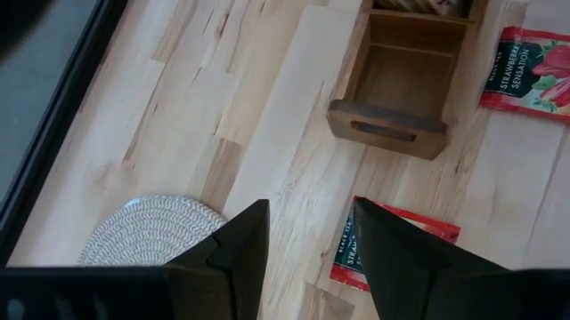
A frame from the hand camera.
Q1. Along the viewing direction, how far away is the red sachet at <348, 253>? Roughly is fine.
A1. 22 cm

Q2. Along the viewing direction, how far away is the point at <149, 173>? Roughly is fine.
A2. 29 cm

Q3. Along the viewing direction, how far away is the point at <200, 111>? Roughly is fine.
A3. 29 cm

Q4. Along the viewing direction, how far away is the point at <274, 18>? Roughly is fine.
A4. 28 cm

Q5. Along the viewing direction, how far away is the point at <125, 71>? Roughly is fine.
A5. 32 cm

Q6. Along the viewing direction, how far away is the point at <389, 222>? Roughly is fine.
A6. 8 cm

